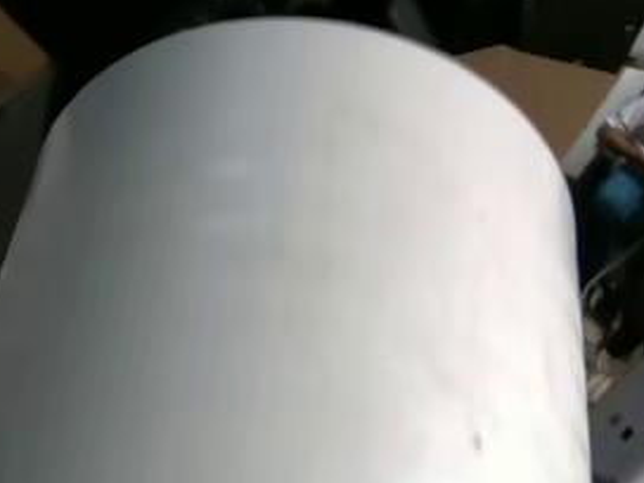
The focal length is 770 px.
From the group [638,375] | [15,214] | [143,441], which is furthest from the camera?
[638,375]

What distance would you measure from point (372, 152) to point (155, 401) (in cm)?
3.3

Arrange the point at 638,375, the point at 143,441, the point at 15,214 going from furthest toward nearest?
the point at 638,375
the point at 15,214
the point at 143,441

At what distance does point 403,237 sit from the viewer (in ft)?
0.24

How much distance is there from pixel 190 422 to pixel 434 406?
21 millimetres

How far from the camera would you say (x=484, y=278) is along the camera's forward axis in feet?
0.26

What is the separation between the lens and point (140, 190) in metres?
0.07

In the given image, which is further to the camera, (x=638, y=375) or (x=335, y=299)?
(x=638, y=375)

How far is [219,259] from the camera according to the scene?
69 millimetres

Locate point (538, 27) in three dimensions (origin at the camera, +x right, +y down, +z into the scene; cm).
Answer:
(5.7, -5.7, 21.2)

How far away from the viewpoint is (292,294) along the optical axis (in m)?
0.07

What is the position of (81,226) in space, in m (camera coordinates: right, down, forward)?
(-0.024, -0.002, 0.076)

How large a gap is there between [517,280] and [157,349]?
0.125ft

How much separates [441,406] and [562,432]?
19 millimetres

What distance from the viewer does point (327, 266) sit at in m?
0.07

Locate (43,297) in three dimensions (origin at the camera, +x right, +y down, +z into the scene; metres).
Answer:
(-0.027, 0.005, 0.073)

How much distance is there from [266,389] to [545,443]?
0.098ft

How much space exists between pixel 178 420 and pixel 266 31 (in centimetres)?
4.4

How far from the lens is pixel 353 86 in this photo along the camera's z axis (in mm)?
81

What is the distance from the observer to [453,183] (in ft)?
0.27

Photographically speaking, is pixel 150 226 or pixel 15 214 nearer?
pixel 150 226

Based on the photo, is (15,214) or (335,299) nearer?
(335,299)

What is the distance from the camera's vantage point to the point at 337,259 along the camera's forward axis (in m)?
0.07
